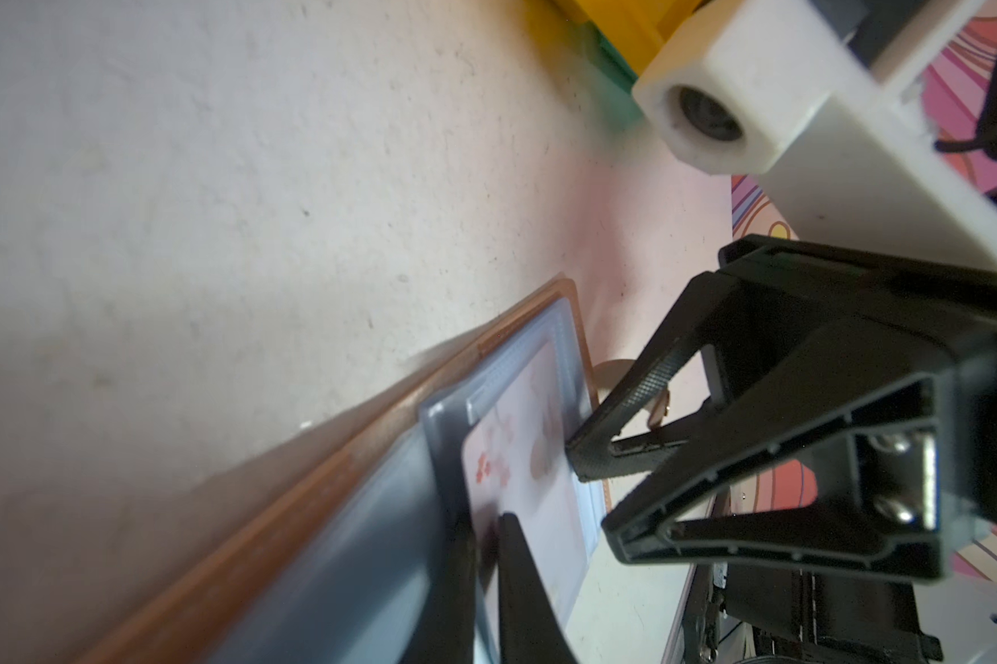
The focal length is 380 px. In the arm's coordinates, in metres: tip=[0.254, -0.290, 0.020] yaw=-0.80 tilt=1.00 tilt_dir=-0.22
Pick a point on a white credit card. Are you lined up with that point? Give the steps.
White credit card: pixel (526, 474)
Spot straight below the gripper: (462, 527)
Gap right in the picture ≈ 0.026 m
Gap up in the picture ≈ 0.005 m
Picture right, in the arm's axes = (cos(yaw), sin(yaw)) = (cos(-0.80), sin(-0.80)) = (0.697, -0.717)
Picture up, in the arm's axes = (-sin(yaw), cos(yaw)) = (0.717, 0.697)
Move = gap right × picture right + gap up × picture up = 0.026 × (0.697, -0.717) + 0.005 × (0.717, 0.697) = (0.022, -0.015) m
New position = tip + move = (0.254, -0.290) + (0.022, -0.015) = (0.276, -0.305) m
Length of the move = √(0.022² + (-0.015)²) = 0.027 m
Lined up (within 0.02 m)? 0.027 ≥ 0.02, so no
